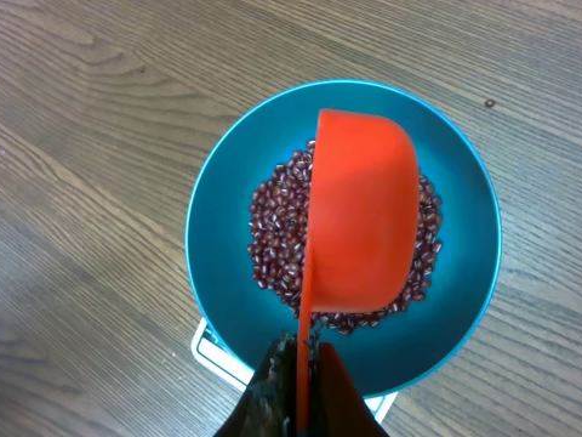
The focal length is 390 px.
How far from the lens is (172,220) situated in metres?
0.347

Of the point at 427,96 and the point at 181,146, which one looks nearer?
the point at 427,96

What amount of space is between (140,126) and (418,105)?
0.265 m

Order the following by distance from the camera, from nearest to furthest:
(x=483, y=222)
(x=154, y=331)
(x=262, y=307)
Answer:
(x=483, y=222)
(x=262, y=307)
(x=154, y=331)

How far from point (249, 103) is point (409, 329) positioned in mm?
221

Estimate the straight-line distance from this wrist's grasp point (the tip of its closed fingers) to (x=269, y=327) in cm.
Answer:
15.8

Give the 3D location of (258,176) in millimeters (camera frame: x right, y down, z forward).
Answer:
(-21, -28, 264)

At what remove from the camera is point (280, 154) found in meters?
0.263

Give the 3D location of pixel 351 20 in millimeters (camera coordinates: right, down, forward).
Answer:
(49, -162, 316)

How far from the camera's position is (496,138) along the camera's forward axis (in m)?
0.277

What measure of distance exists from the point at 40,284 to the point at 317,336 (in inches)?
11.19

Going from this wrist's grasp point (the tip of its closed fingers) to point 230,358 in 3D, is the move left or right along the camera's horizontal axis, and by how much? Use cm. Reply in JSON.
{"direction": "left", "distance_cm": 5.0}

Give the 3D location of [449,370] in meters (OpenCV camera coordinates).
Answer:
(0.113, 0.108, 0.274)

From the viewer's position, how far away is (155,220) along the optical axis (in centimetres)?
35.2

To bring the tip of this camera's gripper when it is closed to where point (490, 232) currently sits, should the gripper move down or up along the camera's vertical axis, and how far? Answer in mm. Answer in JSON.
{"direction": "up", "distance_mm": 28}

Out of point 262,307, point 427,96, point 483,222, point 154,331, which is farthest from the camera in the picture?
point 154,331

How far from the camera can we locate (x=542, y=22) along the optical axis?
0.274 m

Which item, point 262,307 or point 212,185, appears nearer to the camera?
point 212,185

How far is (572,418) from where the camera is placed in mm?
250

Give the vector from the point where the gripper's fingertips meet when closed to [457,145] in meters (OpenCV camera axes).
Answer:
(0.079, -0.071, 0.099)

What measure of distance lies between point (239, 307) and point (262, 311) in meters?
0.018

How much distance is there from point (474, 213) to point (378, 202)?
0.133 meters

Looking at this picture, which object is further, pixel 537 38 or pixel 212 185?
pixel 537 38

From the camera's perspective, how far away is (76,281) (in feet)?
1.214

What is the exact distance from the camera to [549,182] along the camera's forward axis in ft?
0.868

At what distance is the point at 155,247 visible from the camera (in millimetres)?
349

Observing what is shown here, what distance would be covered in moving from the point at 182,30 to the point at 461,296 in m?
0.324
